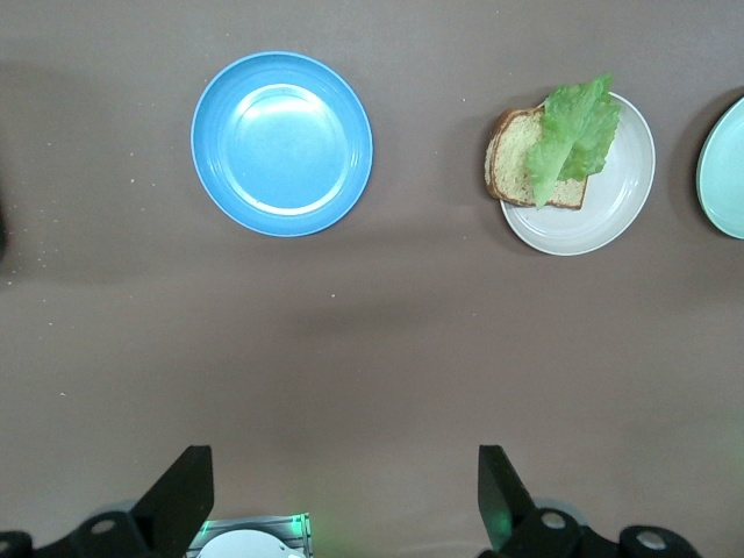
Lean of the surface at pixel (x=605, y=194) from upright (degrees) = 86
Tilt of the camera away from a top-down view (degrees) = 18
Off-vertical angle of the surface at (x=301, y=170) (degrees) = 89
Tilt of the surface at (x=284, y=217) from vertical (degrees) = 67
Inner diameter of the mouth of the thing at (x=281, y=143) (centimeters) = 18.9
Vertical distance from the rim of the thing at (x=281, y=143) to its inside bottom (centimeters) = 1.6
